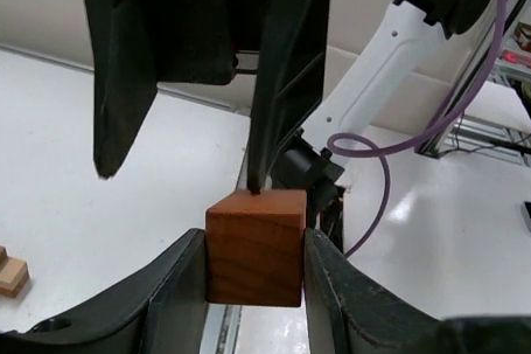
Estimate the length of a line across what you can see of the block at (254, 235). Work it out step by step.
Actual size ≈ 3.5 cm
Edges: (252, 304), (256, 195)
Size in pixels = sqrt((256 - 252)^2 + (304 - 195)^2) = 109 px
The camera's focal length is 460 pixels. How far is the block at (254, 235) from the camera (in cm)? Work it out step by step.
Depth = focal length * actual size / size in pixels = 460 * 3.5 / 109 = 14.8 cm
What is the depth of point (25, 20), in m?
0.802
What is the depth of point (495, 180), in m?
0.868
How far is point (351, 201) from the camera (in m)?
0.718
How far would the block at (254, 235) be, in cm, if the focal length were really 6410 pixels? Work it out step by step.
Depth = focal length * actual size / size in pixels = 6410 * 3.5 / 109 = 205.8 cm
